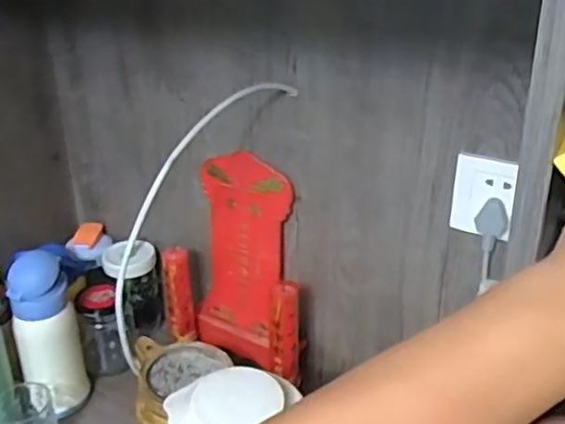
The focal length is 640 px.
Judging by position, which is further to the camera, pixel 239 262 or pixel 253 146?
pixel 239 262

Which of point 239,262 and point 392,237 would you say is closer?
point 392,237

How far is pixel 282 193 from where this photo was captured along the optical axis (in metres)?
0.81

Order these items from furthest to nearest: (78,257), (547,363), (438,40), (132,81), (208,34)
(78,257) → (132,81) → (208,34) → (438,40) → (547,363)

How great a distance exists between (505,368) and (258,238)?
0.61 metres

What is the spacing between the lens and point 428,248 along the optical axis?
749mm

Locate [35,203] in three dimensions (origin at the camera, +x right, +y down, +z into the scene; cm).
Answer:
(-38.7, -1.3, 97.5)

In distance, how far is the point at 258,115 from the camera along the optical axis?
0.80m

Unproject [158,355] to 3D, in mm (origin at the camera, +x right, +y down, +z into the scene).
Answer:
(-160, 182, 823)

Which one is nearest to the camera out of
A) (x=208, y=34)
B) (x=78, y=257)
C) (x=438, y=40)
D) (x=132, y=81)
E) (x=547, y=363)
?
(x=547, y=363)

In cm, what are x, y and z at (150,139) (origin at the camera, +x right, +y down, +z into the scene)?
(-19.1, -10.3, 89.9)

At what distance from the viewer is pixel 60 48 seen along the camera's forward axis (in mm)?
877

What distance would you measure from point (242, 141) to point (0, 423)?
45.5 centimetres

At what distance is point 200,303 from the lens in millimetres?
972

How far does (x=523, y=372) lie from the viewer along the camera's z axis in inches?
10.77

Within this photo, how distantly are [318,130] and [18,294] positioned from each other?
424mm

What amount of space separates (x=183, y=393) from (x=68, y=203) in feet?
1.89

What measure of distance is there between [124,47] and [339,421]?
68.6cm

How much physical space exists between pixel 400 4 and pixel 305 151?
8.52 inches

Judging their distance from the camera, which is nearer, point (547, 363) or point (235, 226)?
point (547, 363)

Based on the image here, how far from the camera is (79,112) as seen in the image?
3.124 feet

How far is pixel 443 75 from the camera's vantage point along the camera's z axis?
654 mm

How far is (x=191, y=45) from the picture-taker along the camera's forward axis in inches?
30.75
